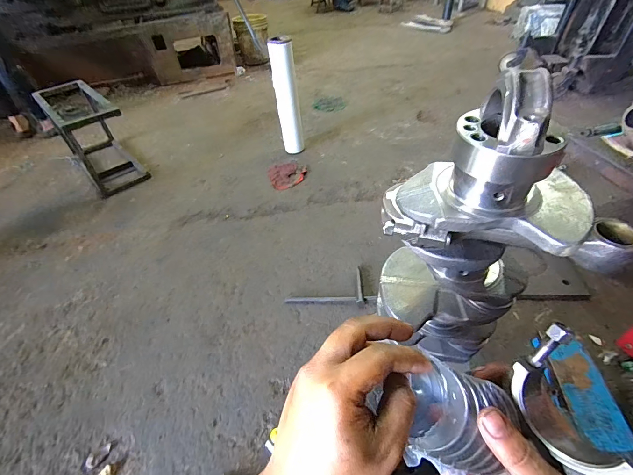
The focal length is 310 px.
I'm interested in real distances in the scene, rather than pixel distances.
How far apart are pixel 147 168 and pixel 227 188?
48.8cm

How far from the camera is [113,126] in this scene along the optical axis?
1.939 meters

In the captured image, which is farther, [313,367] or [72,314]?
[72,314]

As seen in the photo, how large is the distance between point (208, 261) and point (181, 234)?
22.0cm

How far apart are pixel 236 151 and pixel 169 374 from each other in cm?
119.9

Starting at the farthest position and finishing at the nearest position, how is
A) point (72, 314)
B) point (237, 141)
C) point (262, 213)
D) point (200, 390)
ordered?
point (237, 141) > point (262, 213) > point (72, 314) > point (200, 390)

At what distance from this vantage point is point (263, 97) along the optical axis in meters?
2.121

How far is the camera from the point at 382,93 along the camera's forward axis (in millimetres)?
2082

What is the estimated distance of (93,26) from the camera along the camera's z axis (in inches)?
84.20

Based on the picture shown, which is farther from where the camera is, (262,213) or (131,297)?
(262,213)

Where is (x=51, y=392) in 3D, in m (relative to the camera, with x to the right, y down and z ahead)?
(-0.715, 0.416, 0.849)

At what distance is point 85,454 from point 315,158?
4.472 feet

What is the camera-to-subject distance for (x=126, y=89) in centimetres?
233.8

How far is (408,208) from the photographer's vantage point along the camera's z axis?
0.298m

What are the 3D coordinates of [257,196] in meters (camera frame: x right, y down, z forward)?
(-0.264, -0.183, 1.412)

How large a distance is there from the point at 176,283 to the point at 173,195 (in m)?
0.549

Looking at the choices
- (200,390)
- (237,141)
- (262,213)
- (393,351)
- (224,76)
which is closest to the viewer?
(393,351)

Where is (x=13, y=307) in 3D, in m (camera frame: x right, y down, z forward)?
(-1.003, 0.233, 1.044)

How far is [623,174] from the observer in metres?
0.873

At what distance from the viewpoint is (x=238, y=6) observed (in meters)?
2.309

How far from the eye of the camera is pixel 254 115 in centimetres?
198.0

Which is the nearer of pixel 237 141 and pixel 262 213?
pixel 262 213

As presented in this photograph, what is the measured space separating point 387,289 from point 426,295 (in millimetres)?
47
